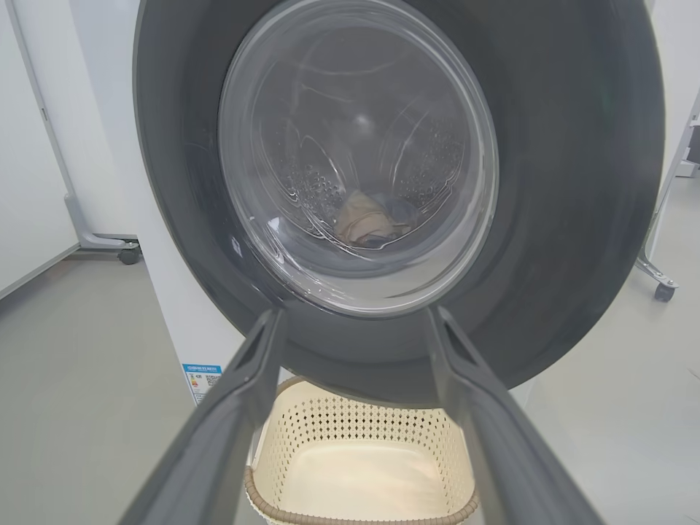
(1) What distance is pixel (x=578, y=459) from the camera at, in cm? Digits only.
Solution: 61.0
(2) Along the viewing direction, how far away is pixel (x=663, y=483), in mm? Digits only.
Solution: 595
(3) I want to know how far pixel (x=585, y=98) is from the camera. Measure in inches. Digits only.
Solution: 8.4
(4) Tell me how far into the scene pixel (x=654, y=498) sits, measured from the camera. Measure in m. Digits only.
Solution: 0.566
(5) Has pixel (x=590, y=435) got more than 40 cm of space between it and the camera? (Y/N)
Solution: Y
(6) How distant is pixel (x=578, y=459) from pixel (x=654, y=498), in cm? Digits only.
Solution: 13.1
